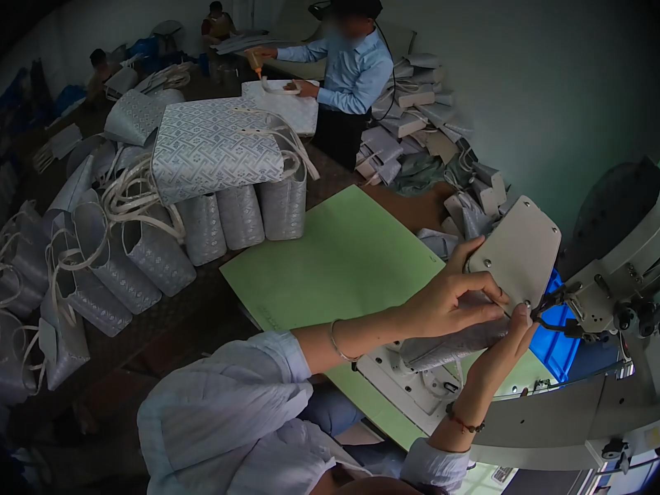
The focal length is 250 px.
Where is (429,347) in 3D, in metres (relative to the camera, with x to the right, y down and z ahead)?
(0.161, 0.163, 0.367)

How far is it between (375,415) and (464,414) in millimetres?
380

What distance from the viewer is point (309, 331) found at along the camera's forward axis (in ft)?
1.132

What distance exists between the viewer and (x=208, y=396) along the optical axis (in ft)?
0.519

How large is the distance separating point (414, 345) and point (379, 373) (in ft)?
0.826

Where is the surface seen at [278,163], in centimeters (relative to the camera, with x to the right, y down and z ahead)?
(-10.3, -16.6, 47.6)

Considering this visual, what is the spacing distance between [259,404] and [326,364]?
0.163 metres

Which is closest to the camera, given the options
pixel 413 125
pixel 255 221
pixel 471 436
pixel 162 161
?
pixel 471 436

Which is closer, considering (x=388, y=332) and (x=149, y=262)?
(x=388, y=332)

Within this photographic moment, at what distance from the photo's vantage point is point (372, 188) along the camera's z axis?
82.90 inches

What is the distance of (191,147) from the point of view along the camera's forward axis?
40.6cm

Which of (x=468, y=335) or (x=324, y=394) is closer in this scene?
(x=468, y=335)

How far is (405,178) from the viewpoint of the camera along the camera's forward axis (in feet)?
6.811

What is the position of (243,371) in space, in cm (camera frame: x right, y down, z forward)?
(-8.7, 12.4, 22.1)

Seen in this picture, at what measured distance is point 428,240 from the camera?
5.568 ft

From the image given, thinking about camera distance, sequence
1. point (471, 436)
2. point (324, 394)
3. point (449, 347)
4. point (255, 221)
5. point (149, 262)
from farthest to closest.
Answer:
point (255, 221)
point (324, 394)
point (149, 262)
point (449, 347)
point (471, 436)

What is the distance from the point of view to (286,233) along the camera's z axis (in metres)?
0.751

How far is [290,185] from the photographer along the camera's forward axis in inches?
22.80

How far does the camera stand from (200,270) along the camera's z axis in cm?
70.1

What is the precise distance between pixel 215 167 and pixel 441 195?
1927 mm

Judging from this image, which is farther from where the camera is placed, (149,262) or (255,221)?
(255,221)

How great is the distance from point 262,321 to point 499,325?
580mm

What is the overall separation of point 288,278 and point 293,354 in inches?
16.99
